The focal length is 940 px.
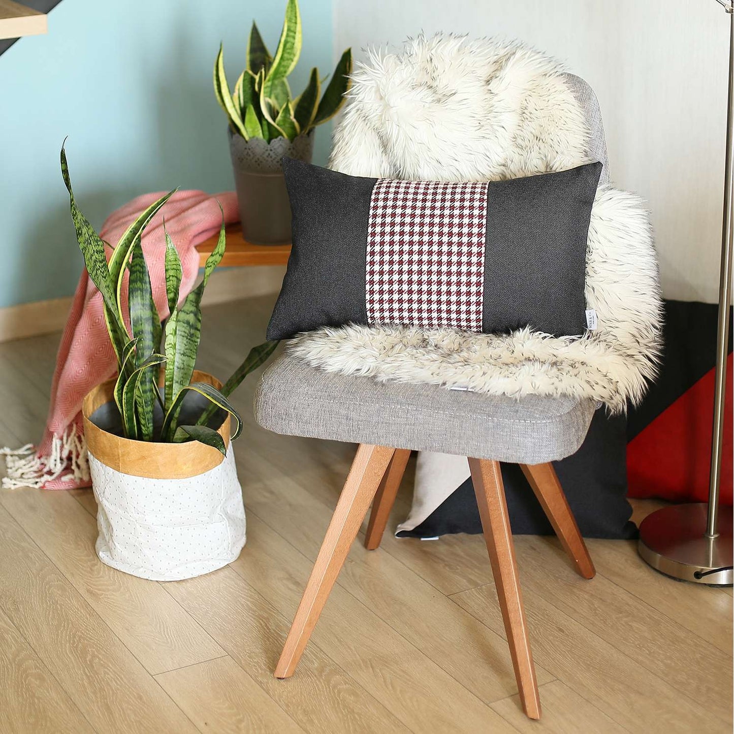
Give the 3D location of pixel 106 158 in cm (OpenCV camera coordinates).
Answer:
(-77, -62, 279)

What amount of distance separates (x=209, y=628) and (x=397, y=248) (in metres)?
0.70

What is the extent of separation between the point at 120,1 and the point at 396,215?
5.31 feet

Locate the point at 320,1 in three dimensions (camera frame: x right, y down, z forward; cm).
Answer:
(-15, -116, 298)

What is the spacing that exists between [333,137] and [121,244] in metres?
0.42

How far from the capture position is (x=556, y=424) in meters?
1.28

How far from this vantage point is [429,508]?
5.84 ft

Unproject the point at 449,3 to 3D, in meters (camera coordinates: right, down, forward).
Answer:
(0.21, -0.95, 2.44)

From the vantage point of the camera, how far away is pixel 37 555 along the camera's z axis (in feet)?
5.74

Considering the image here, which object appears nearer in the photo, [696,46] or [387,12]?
[696,46]

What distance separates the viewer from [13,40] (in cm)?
255

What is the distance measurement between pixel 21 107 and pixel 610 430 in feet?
6.12

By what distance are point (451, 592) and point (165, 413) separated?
60cm

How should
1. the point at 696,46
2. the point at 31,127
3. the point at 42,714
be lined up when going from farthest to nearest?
the point at 31,127 → the point at 696,46 → the point at 42,714

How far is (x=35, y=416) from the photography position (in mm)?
2297

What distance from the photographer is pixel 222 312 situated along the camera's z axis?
3008 mm

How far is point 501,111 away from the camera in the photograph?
1.60 meters

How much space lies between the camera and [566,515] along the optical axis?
162cm

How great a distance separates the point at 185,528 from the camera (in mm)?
1654

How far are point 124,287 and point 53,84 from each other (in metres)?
1.05

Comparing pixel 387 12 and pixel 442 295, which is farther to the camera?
pixel 387 12

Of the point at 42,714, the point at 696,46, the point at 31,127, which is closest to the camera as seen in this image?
the point at 42,714

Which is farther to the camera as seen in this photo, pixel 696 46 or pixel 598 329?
pixel 696 46
